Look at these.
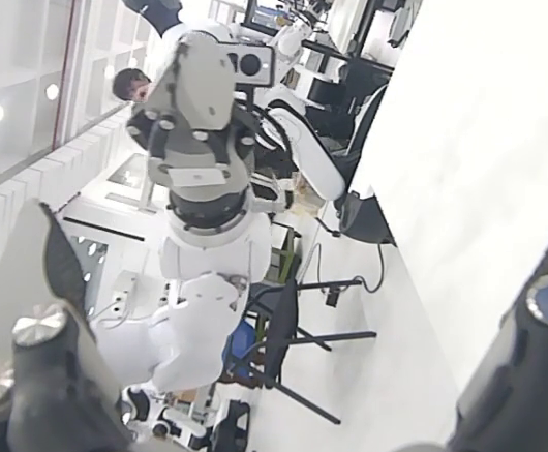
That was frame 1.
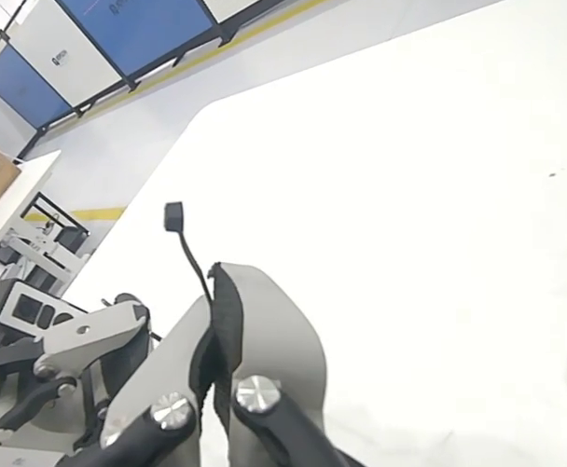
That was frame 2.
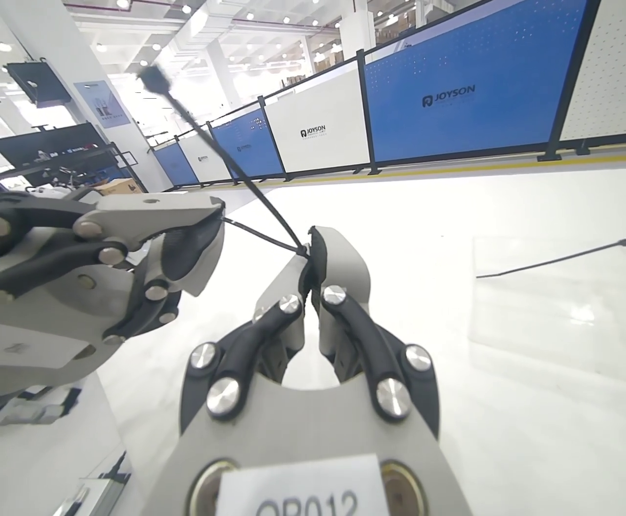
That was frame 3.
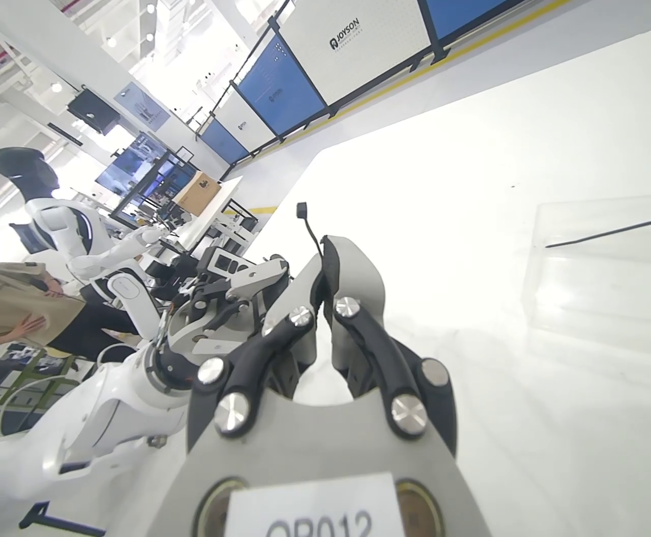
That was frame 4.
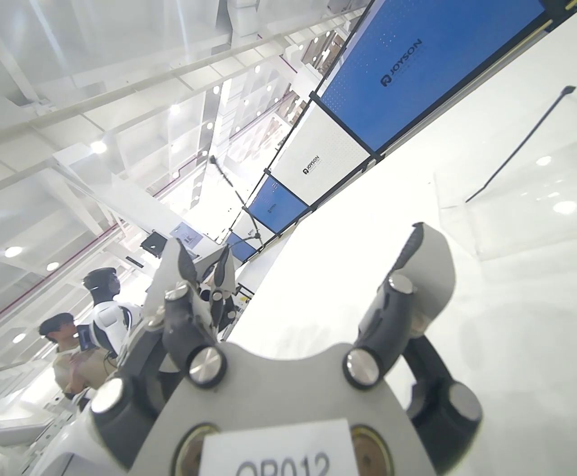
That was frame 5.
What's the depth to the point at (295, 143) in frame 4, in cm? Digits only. 322.7
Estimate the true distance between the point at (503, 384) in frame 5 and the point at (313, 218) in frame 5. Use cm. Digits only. 59.6
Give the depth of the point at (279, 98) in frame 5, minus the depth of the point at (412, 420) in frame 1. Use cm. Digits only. 393.8
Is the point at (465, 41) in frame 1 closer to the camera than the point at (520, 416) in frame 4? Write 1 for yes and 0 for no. 0
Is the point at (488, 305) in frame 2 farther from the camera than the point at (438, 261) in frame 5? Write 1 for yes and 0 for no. 1
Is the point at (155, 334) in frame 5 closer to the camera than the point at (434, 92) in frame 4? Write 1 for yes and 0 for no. 1
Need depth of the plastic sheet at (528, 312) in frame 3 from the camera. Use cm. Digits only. 18.9
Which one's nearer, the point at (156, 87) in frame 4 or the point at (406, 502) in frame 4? point at (406, 502) in frame 4
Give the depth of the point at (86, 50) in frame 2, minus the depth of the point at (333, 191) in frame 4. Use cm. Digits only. 310.3
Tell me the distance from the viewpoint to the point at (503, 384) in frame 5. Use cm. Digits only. 10.8
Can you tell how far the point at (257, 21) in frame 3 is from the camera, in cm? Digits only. 423.8
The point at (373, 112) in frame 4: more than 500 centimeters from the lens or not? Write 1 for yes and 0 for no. 0
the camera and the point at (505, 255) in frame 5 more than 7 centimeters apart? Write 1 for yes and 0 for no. 1
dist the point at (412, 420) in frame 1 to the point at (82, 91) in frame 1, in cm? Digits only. 503.9
